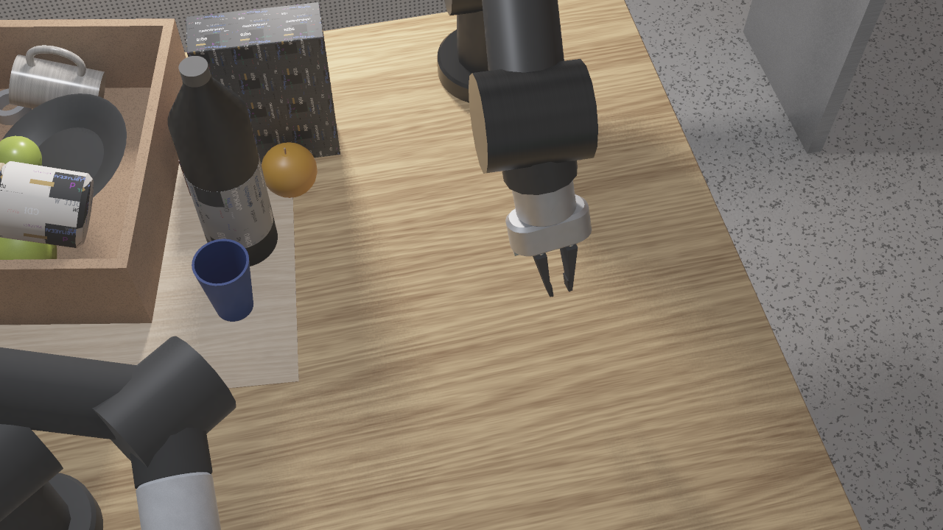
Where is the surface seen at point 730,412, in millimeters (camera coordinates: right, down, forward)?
(300, 171, 1249)

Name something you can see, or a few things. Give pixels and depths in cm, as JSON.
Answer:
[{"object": "bottle", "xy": [221, 161], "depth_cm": 118.6}, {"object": "box", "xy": [272, 72], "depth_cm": 131.3}]

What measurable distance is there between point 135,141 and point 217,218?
27.5cm

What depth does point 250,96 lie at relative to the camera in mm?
1339

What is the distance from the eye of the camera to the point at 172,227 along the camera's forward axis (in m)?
1.389

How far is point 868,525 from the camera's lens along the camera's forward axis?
186.9 cm

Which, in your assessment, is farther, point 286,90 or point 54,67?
point 54,67

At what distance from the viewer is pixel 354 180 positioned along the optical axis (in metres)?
1.437

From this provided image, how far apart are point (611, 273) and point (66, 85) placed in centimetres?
75.8

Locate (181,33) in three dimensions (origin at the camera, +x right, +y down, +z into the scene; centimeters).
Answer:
(-50.3, -40.2, 187.0)

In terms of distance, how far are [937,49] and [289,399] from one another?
76.06 inches

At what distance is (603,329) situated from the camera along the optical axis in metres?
1.310

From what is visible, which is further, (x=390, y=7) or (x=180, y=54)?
(x=390, y=7)

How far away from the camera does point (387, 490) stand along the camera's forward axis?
1.192 m

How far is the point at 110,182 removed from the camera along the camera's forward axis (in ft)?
4.680

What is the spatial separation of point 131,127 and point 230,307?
1.188 ft

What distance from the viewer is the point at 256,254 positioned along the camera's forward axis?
1.343 m

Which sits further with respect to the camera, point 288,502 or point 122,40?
point 122,40
